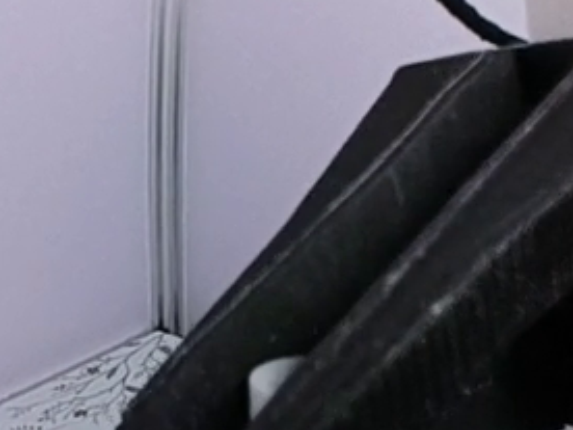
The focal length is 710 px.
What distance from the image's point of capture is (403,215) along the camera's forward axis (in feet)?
0.293

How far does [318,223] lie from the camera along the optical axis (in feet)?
0.280

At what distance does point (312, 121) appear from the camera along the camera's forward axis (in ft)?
2.450

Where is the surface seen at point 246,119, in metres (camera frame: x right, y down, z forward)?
(-0.045, -0.107, 0.791)

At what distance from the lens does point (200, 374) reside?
0.075 m

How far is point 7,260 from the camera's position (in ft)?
2.244

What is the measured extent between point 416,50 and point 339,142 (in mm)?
127

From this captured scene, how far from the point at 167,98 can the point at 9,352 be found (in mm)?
342

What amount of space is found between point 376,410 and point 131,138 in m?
0.782

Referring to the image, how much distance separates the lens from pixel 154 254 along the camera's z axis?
87.1 centimetres

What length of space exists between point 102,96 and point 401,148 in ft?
2.357

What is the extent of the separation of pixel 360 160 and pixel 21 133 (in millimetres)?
648

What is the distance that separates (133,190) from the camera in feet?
2.723

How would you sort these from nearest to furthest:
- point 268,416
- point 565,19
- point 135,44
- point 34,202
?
1. point 268,416
2. point 565,19
3. point 34,202
4. point 135,44

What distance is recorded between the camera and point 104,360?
76.3 centimetres

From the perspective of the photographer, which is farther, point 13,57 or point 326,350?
point 13,57

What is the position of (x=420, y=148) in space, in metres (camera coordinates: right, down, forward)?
(0.018, -0.009, 0.093)

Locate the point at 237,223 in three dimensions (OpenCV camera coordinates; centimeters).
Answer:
(-5.7, 0.9, 82.3)

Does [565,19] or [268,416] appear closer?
[268,416]

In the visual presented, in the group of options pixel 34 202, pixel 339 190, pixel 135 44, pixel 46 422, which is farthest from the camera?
pixel 135 44

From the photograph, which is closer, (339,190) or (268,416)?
(268,416)

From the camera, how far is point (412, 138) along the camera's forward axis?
0.305 ft

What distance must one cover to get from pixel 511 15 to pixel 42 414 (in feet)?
1.900
